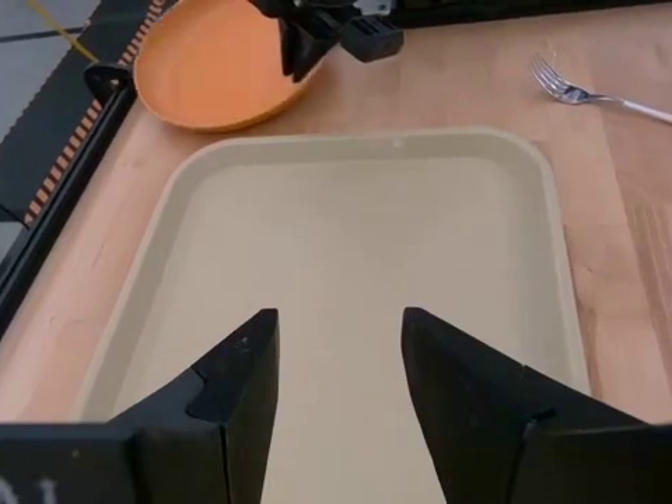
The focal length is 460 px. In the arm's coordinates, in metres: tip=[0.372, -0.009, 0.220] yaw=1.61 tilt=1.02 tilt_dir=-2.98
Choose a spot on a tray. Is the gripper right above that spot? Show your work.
Tray: at (338, 230)
Spot straight below the gripper: (386, 502)
Error right in the image ≈ -0.017 m
Error up in the image ≈ 0.223 m
Image right, in the arm's axes = (cos(yaw), sin(yaw)) = (cos(1.61), sin(1.61)) = (-0.039, 0.999)
Image up, in the arm's axes = (-sin(yaw), cos(yaw)) = (-0.999, -0.039)
Move = error right × image right + error up × image up = -0.017 × (-0.039, 0.999) + 0.223 × (-0.999, -0.039) = (-0.222, -0.026) m
New position = tip + move = (0.372, -0.009) + (-0.222, -0.026) = (0.150, -0.035) m
Distance to move = √((-0.222)² + (-0.026)²) = 0.224 m
Lined up (within 0.02 m)? 0.224 ≥ 0.02, so no
